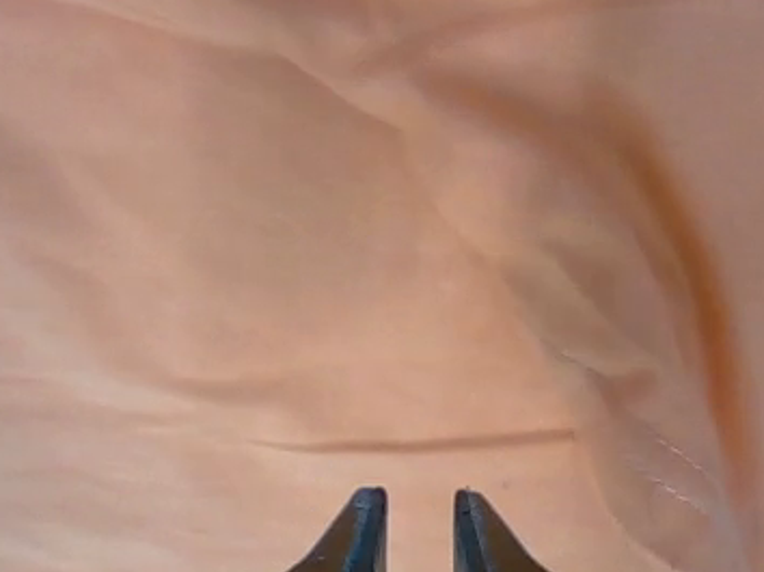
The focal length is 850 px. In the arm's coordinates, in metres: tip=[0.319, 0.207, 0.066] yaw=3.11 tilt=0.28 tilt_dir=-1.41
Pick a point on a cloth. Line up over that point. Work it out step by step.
Cloth: at (657, 208)
Going straight down, the gripper lands at: (431, 359)
Gap right in the image ≈ 0.044 m
Gap up in the image ≈ 0.037 m
Image right, in the arm's axes = (cos(yaw), sin(yaw)) = (cos(3.11), sin(3.11)) = (-1.000, 0.032)
Image up, in the arm's axes = (-sin(yaw), cos(yaw)) = (-0.032, -1.000)
Move = gap right × image right + gap up × image up = 0.044 × (-1.000, 0.032) + 0.037 × (-0.032, -1.000) = (-0.045, -0.036) m
Target = tip + move = (0.319, 0.207) + (-0.045, -0.036) = (0.274, 0.171) m
Length of the move = √((-0.045)² + (-0.036)²) = 0.058 m
Lined up before the move (within 0.02 m)? 0.058 ≥ 0.02, so no
